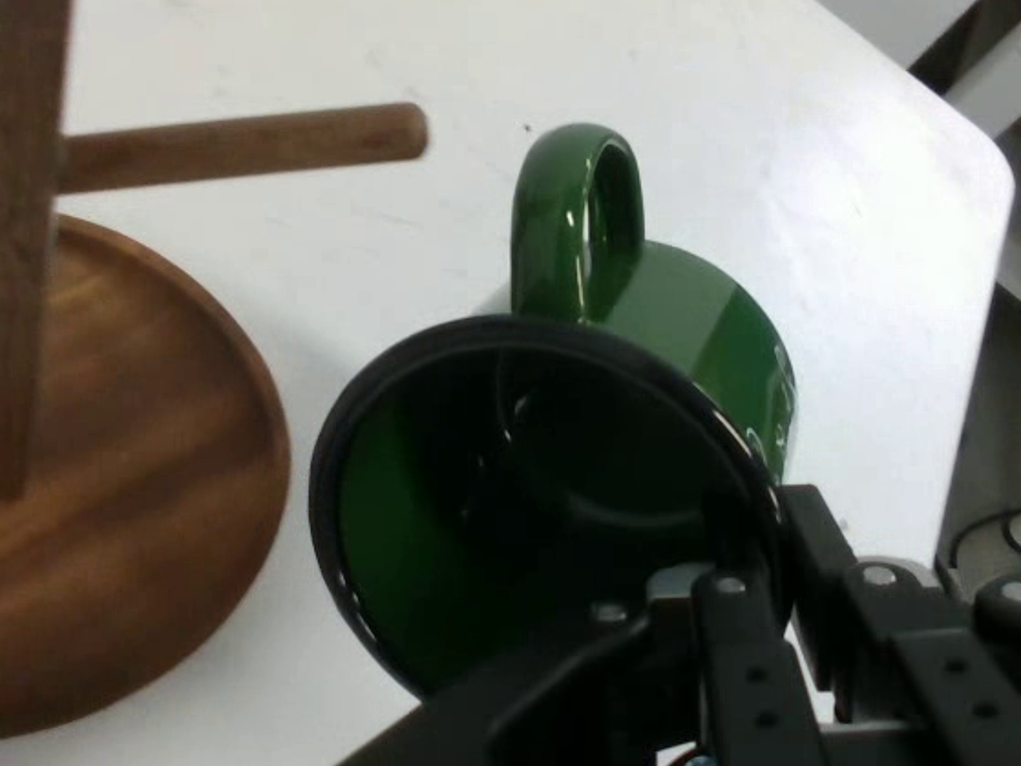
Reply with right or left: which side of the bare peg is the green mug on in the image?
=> right
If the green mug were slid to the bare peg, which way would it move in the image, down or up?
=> up
